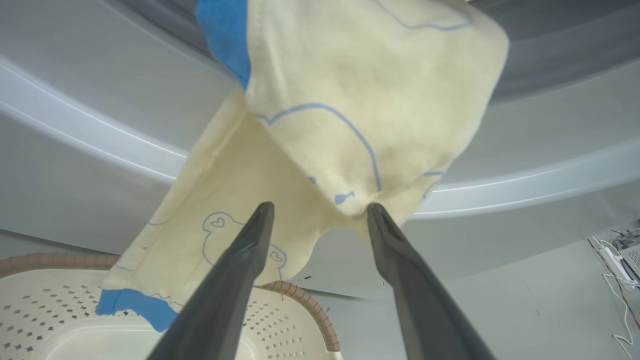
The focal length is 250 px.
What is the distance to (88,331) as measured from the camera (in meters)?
0.246

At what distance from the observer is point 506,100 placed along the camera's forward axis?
0.129m

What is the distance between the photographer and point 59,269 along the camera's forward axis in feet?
0.541

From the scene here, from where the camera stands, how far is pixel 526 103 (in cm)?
12.9

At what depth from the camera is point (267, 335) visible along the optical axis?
0.826ft

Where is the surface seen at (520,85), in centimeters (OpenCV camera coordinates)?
(10.2, -4.5, 12.1)

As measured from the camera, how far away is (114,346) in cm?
25.1

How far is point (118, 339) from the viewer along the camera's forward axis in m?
0.256

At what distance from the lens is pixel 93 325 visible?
0.815 feet

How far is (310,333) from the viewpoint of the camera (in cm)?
21.6
